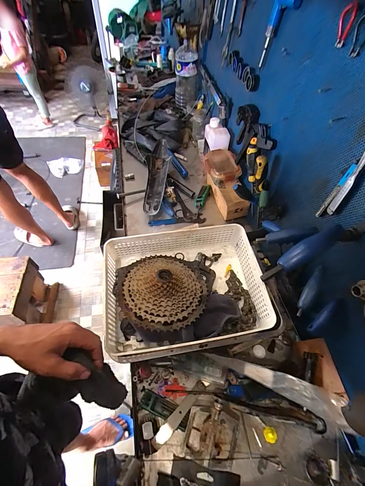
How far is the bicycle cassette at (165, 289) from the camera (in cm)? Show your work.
Opposite edges: (122, 293), (208, 293)
Actual span ≈ 18.6 cm
Span in pixels = 208 - 122 = 86 px
Focal length ≈ 230 px
Depth = focal length * actual span / span in pixels = 230 * 18.6 / 86 = 49.7 cm
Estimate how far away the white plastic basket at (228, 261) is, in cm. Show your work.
Opposite edges: (104, 319), (282, 320)
Actual span ≈ 39.5 cm
Span in pixels = sqrt((282 - 104)^2 + (320 - 319)^2) = 178 px
Depth = focal length * actual span / span in pixels = 230 * 39.5 / 178 = 51.0 cm
